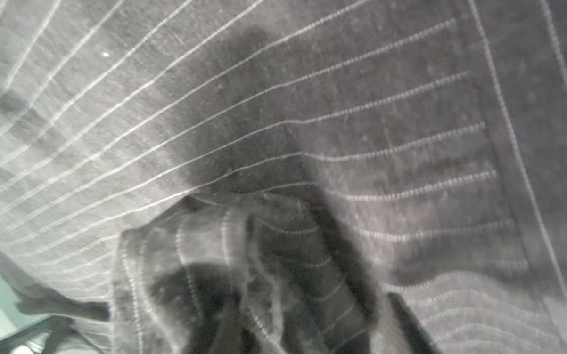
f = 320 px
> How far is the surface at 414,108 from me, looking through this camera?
approx. 76 millimeters
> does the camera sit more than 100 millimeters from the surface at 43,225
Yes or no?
yes
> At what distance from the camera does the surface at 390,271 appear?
approx. 117 millimeters
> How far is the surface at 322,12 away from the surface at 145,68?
approx. 64 millimeters
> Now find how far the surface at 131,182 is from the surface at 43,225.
approx. 117 millimeters
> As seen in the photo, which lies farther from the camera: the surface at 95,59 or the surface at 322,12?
the surface at 95,59
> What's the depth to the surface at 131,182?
approx. 149 millimeters
